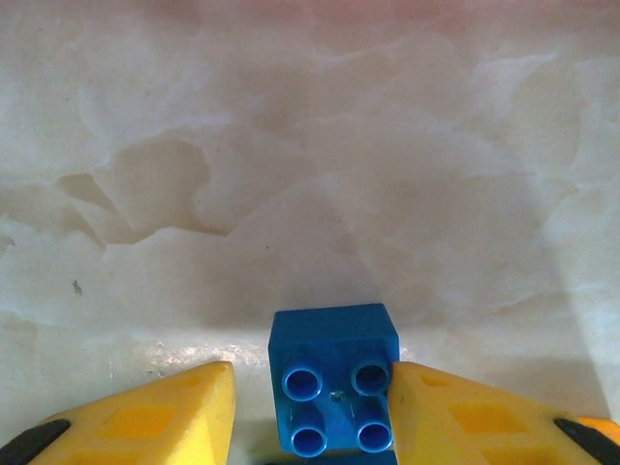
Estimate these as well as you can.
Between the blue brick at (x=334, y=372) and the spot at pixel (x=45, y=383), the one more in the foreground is the blue brick at (x=334, y=372).
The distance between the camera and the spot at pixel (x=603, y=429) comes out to twelve centimetres.
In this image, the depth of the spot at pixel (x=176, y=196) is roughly ten centimetres.
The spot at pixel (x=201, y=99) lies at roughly ten centimetres from the camera.
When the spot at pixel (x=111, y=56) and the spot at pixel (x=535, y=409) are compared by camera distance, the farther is the spot at pixel (x=111, y=56).
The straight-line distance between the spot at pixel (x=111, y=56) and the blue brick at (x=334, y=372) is ten centimetres.
